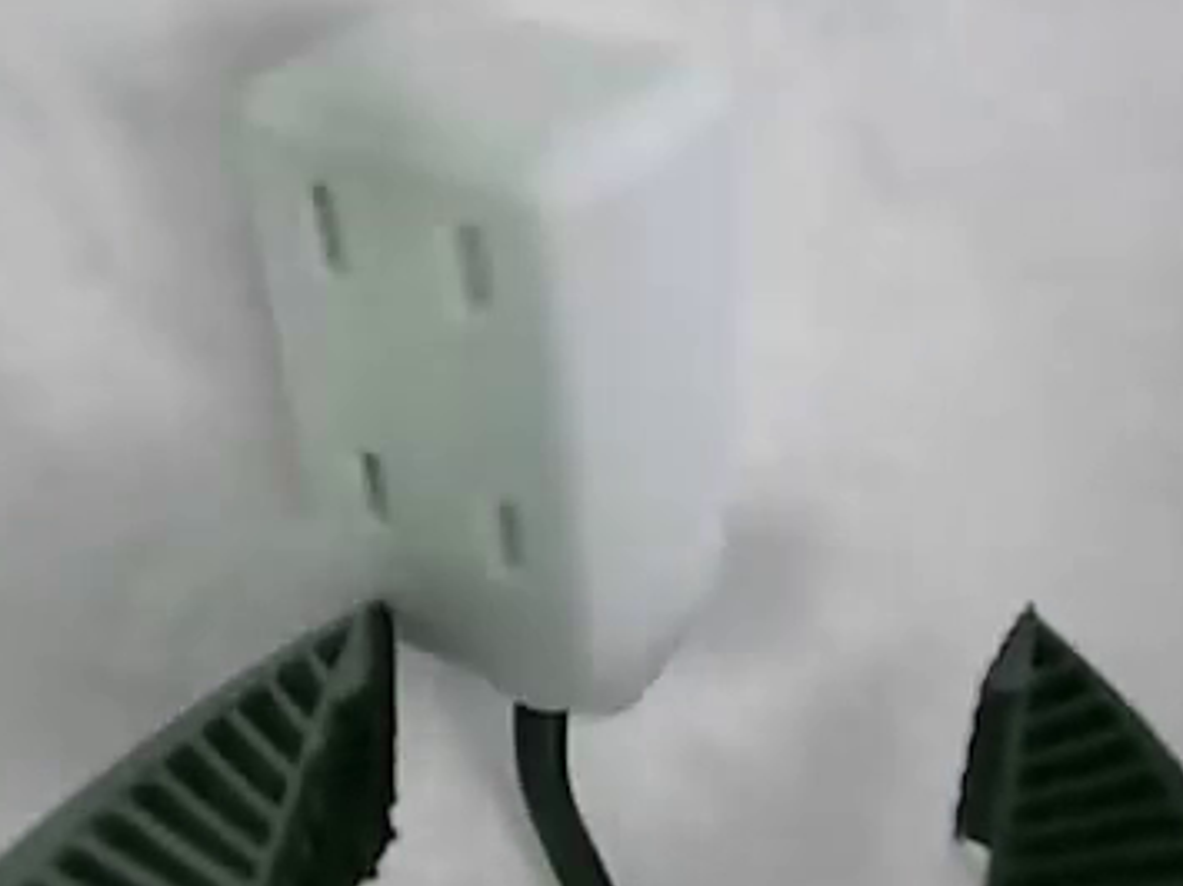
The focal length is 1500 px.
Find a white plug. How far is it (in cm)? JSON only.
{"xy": [491, 194], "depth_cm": 9.9}
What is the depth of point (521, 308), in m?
0.10
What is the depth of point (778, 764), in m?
0.15
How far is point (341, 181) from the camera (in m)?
0.11
